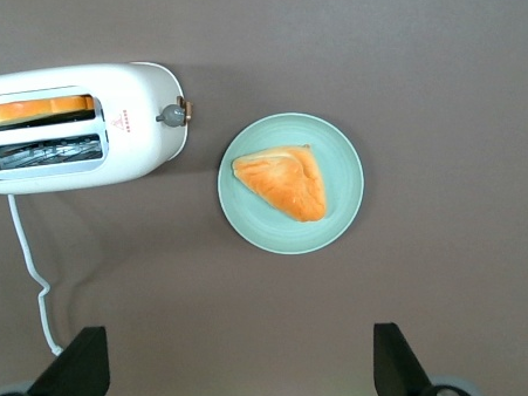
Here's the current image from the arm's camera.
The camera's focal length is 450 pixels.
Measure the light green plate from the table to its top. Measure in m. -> 0.017m
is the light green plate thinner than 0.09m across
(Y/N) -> N
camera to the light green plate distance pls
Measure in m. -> 0.641m
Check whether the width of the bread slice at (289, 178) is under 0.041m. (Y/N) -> N
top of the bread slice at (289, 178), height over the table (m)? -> 0.047m
